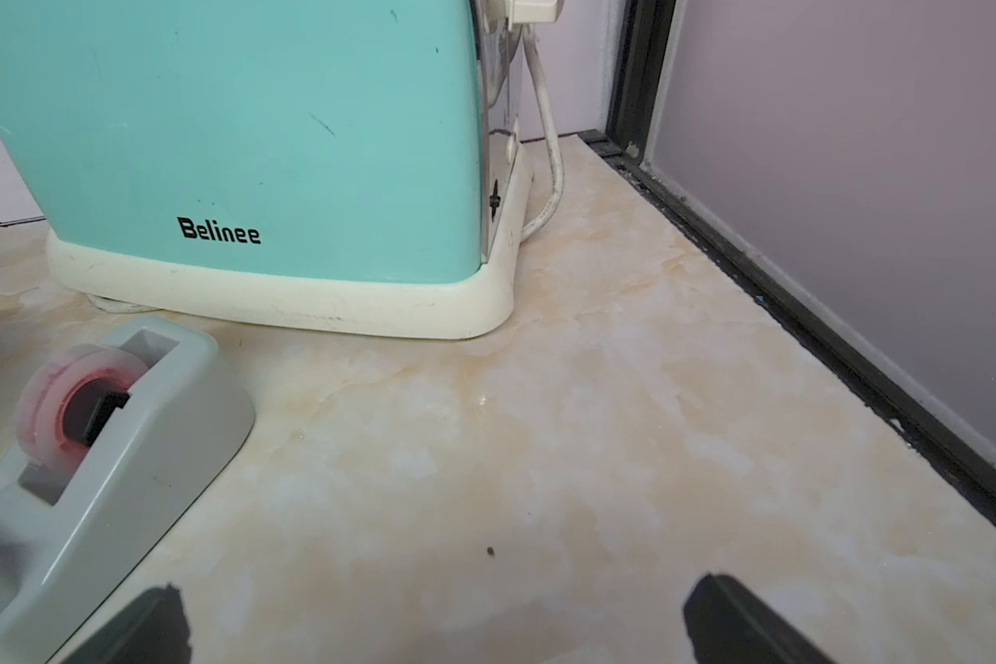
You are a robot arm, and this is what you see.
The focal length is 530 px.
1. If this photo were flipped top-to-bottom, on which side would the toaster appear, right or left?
left
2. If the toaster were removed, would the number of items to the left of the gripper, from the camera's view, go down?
yes
